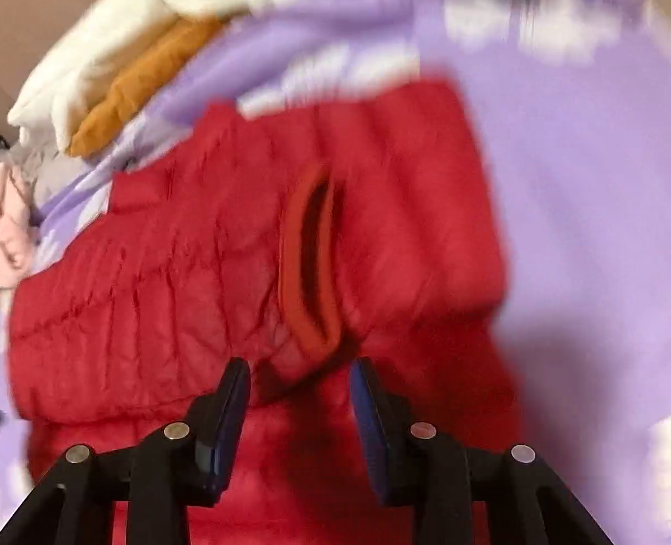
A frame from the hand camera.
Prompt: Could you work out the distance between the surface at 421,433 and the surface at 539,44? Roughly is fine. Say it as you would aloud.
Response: twenty-seven centimetres

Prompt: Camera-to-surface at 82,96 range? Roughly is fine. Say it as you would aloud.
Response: thirty-one centimetres

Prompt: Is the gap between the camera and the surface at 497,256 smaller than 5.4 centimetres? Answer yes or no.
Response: no

